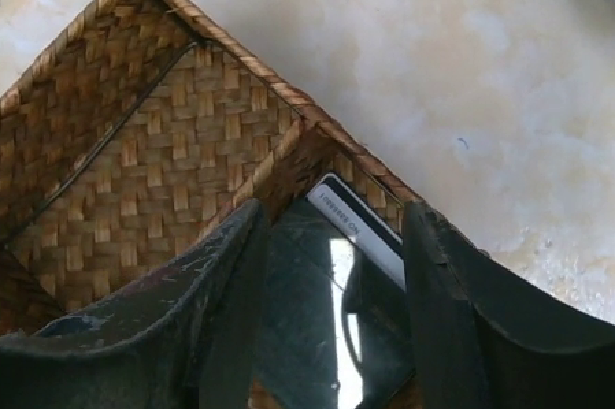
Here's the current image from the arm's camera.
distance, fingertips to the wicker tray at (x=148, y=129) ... 0.18m
